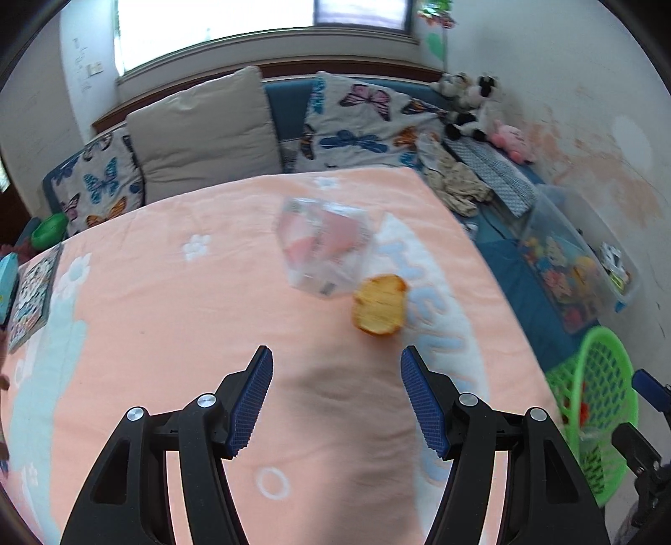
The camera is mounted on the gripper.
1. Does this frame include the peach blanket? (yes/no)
yes
